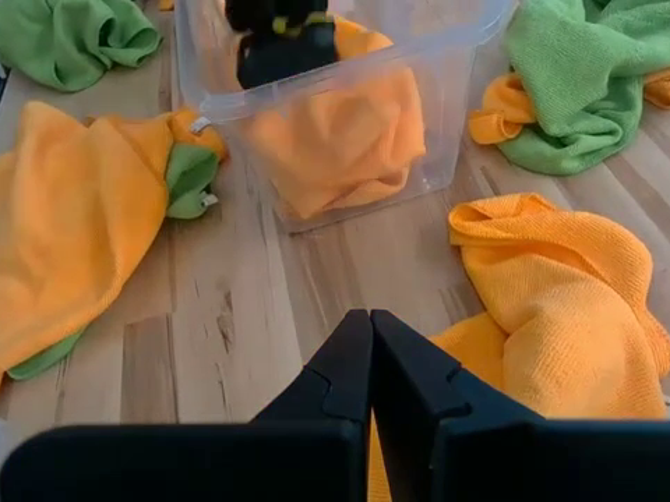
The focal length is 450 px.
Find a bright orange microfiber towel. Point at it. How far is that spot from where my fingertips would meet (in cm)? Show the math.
Where the fingertips would meet: at (375, 328), depth ≈ 10.9 cm
Bright orange microfiber towel: at (337, 141), depth ≈ 29.1 cm
Ahead = object depth - fingertip depth = 29.1 - 10.9 = 18.2 cm
Right of the fingertips ≈ -0.7 cm
Down from the fingertips ≈ -8.9 cm
Distance = √(ahead² + right² + down²) = √(18.2² + (-0.7)² + (-8.9)²) = 20.3 cm
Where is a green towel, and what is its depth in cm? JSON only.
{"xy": [60, 39], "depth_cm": 52.9}
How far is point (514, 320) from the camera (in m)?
0.27
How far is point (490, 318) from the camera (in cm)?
29.6
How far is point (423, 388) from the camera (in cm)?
6.7
